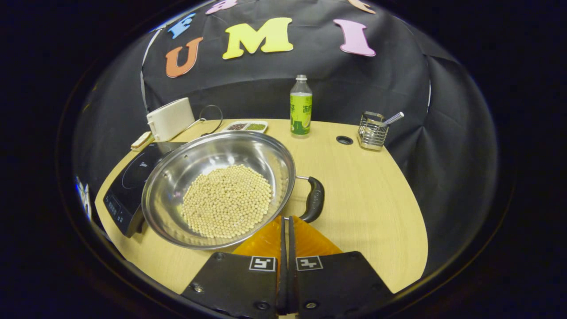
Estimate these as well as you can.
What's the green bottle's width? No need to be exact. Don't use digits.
Sixty-two millimetres
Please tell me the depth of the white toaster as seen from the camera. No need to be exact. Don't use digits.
Four hundred thirty-seven millimetres
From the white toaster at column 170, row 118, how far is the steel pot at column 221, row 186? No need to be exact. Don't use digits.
Four hundred eighty-five millimetres
